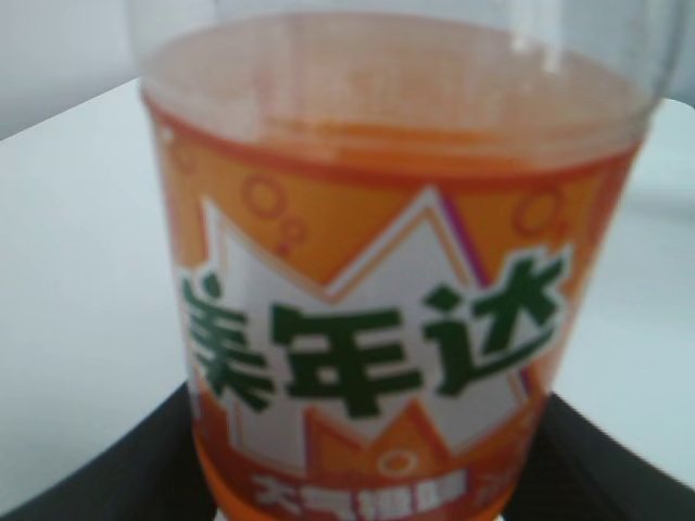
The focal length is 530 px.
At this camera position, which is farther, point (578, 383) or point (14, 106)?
point (14, 106)

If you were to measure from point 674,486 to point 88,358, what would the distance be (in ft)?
0.68

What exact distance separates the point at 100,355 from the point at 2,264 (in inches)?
3.53

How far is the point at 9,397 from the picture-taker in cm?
20.2

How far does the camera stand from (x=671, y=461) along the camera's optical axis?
0.606 ft

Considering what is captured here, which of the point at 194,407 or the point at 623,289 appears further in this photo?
the point at 623,289

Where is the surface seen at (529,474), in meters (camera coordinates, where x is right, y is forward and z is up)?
(0.031, 0.093, -0.040)

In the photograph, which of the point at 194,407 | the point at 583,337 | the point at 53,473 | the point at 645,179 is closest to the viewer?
the point at 194,407

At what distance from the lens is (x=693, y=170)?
14.04 inches

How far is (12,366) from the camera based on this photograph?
214mm

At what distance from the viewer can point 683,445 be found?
0.19 m

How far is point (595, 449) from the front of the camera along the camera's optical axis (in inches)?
3.23

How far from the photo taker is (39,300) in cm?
24.5

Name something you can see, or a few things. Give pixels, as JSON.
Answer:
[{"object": "orange-and-white label", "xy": [369, 347]}]

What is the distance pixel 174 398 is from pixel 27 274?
0.663 ft

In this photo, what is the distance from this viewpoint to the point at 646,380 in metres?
0.21

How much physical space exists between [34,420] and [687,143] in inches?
16.90

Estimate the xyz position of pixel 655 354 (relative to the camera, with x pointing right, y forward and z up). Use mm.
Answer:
(128, 225, -47)
